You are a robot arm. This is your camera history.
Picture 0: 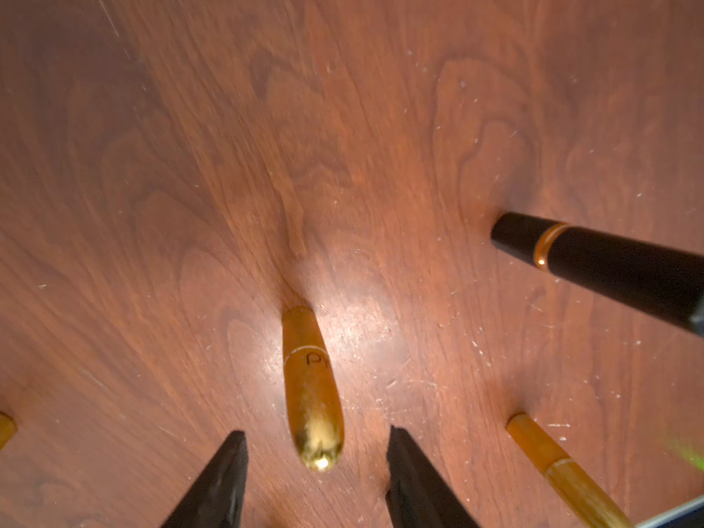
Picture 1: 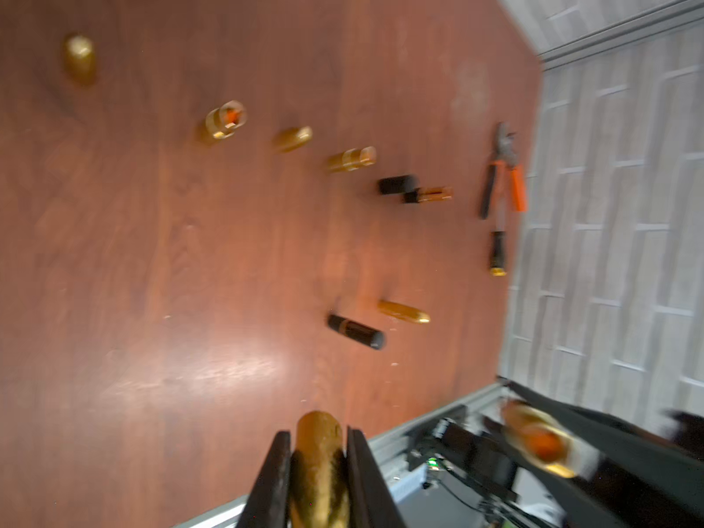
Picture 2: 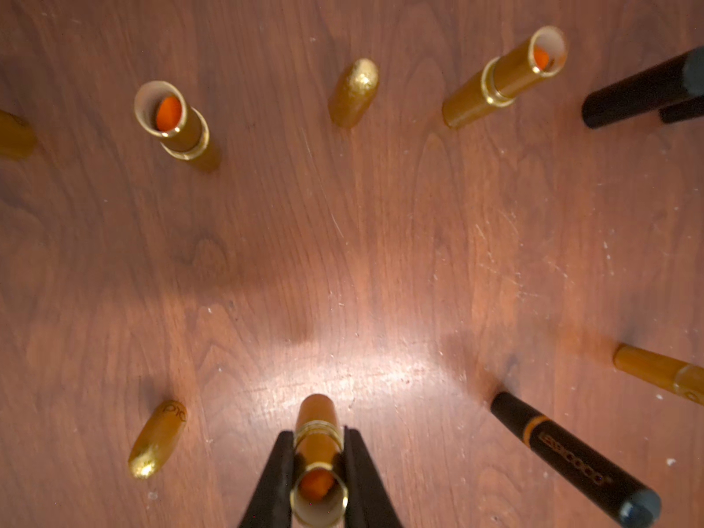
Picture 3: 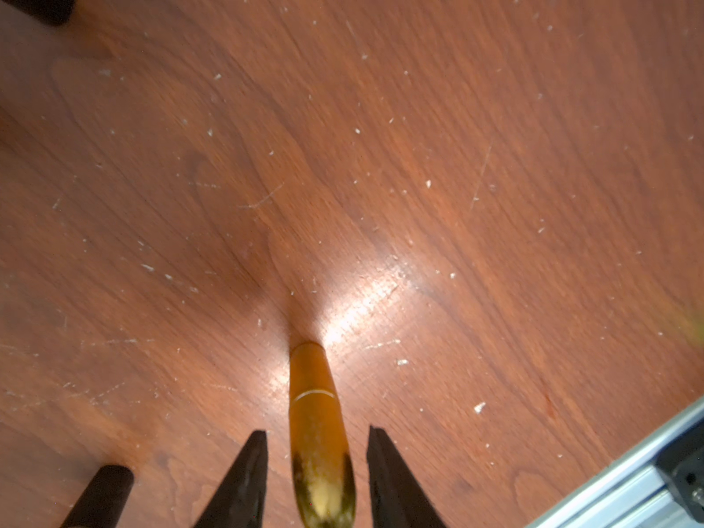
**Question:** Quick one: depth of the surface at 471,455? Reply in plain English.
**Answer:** I'd estimate 18.1 cm.

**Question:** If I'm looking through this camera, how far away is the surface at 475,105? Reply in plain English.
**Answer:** I'd estimate 12.8 cm.

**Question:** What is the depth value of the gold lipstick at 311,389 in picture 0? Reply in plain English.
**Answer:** 9.9 cm from the camera.

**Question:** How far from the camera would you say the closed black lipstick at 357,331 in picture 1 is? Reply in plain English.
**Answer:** Depth: 33.5 cm.

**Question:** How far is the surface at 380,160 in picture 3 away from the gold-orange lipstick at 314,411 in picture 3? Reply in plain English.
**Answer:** Best guess: 9.3 cm.

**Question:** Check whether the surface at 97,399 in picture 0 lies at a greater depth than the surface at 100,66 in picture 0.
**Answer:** Yep

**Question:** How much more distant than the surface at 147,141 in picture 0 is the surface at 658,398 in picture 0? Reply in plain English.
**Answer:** That's about 13.5 cm.

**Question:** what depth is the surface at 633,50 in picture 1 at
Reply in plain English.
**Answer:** The camera is 69.1 cm from the surface at 633,50 in picture 1.

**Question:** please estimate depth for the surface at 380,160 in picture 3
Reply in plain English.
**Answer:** It's 12.5 cm away.

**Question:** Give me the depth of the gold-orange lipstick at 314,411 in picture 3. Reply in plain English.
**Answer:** 9.7 cm from the camera.

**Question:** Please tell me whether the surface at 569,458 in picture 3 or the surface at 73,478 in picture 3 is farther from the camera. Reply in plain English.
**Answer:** Looks like the surface at 569,458 in picture 3.

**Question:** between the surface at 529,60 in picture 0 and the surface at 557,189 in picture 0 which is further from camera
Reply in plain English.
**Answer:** It would be the surface at 557,189 in picture 0.

